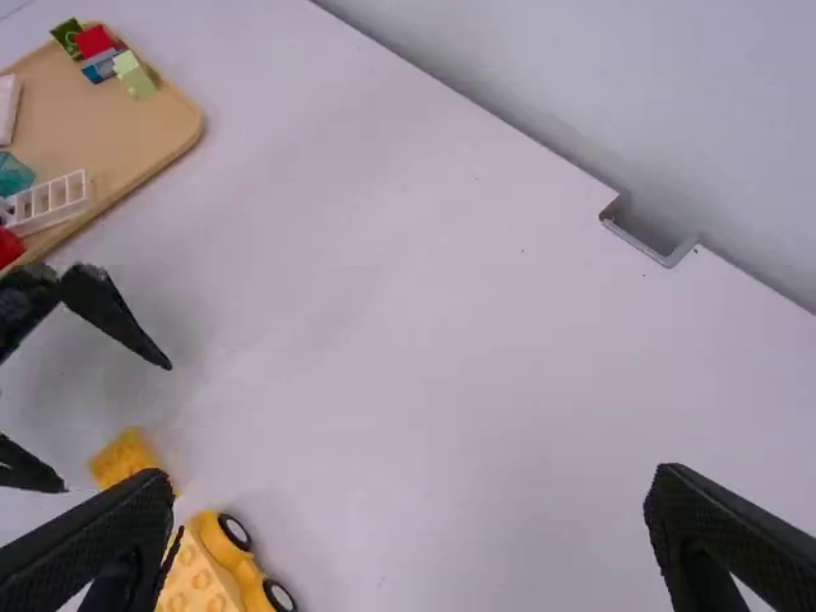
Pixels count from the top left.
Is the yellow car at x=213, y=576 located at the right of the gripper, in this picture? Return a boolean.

False

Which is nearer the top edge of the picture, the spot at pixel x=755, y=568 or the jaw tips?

The jaw tips

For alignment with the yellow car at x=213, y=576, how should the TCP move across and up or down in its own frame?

Left: 10.7 centimeters and down: 17.2 centimeters

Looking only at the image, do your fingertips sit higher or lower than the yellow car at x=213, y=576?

Higher

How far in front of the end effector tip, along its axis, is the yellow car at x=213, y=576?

Approximately 10.7 centimeters

